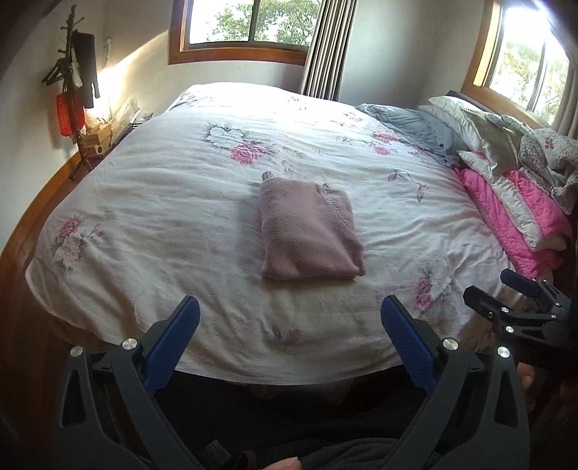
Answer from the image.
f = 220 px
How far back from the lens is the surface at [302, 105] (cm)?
120 cm
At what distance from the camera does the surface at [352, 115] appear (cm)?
122 cm
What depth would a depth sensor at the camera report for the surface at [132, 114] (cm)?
161 cm
